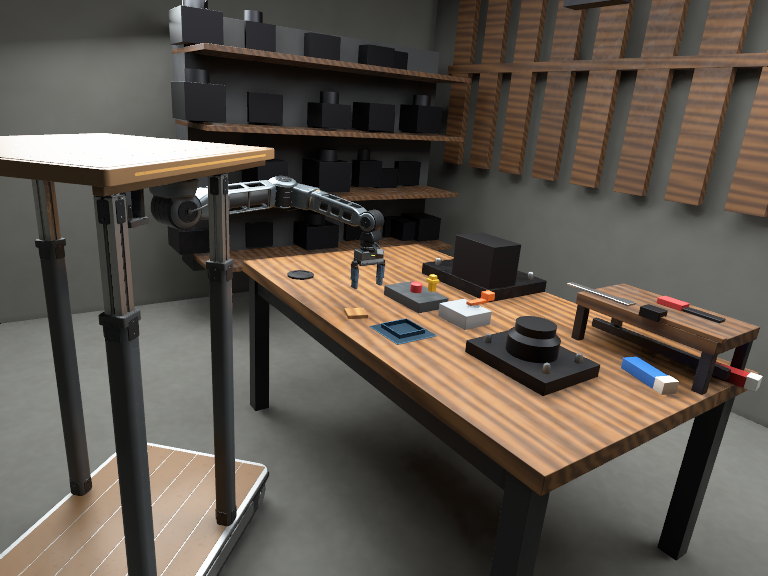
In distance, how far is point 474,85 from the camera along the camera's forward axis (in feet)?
13.48

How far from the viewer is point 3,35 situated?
2.88m

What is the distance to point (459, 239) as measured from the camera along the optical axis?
7.114 ft

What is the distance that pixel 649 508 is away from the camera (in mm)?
2079

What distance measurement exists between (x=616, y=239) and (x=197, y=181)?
261.8 cm

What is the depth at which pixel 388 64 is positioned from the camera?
3607mm

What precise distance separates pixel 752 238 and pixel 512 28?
2.13m

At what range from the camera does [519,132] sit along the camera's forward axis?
3663 mm

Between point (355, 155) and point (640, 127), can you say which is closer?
point (640, 127)

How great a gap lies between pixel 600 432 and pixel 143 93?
129.70 inches

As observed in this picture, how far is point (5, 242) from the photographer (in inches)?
124.27

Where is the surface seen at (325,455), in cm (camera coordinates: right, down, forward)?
(-24.8, 70.9, 225.2)

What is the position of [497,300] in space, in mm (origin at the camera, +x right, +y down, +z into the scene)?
(448, 49, 2099)

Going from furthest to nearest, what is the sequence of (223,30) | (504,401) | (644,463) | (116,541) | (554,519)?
(223,30) > (644,463) > (554,519) > (116,541) > (504,401)

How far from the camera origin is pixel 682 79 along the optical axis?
2.86 m

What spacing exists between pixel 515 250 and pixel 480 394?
2.854 feet

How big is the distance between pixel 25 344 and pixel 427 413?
2685 millimetres

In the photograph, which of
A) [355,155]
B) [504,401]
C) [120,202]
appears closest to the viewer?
[120,202]

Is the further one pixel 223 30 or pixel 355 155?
pixel 355 155

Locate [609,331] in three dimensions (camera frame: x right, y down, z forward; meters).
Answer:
(0.761, 0.147, 1.794)

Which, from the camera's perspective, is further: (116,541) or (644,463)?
(644,463)

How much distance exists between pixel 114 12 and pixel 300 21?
3.952 ft

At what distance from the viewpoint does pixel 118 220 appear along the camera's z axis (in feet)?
3.15
